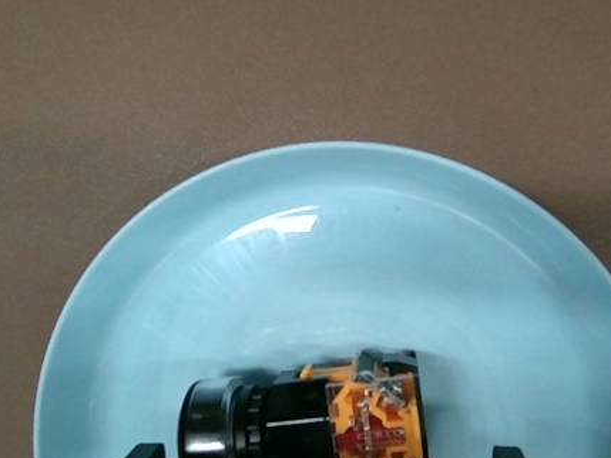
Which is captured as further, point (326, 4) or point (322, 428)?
point (326, 4)

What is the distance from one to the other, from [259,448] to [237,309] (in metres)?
0.04

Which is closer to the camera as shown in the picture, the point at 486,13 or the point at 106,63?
the point at 486,13

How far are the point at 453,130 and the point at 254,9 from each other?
71mm

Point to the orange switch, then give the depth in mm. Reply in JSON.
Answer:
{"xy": [318, 437], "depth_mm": 143}

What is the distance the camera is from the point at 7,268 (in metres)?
0.19

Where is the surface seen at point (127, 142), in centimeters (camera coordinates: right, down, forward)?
(-5.6, -2.7, 18.5)

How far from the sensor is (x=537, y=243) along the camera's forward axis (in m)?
0.15

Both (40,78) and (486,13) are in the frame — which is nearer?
(486,13)

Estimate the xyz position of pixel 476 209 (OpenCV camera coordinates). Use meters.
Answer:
(0.048, -0.005, 0.150)

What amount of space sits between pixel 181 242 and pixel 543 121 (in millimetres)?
113

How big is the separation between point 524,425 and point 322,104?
0.11 meters

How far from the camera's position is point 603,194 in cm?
15.4

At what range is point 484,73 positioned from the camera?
0.16 metres

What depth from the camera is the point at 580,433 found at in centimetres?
15.0

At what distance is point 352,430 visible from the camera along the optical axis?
0.14 metres

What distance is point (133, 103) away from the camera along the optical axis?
7.24 inches

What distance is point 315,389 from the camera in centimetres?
14.6
